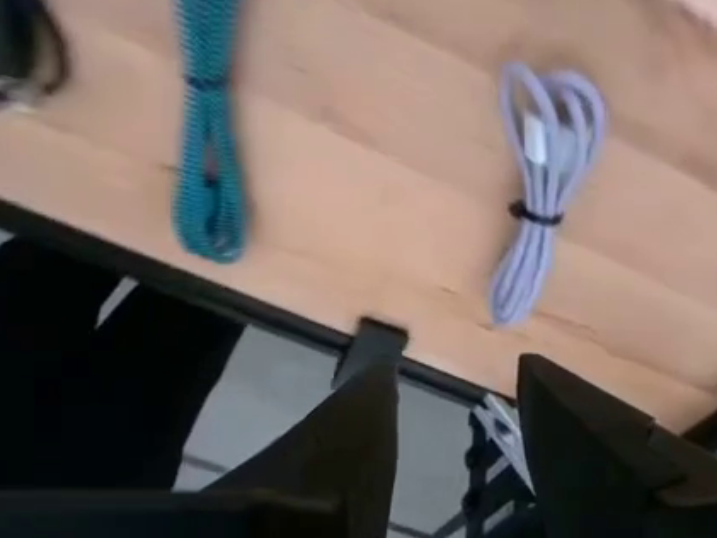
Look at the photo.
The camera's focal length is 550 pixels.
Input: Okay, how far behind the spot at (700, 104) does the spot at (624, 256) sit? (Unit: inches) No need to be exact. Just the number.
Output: 2
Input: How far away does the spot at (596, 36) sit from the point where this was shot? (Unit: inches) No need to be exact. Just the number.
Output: 7
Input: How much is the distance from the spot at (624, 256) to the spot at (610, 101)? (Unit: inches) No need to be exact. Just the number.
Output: 3
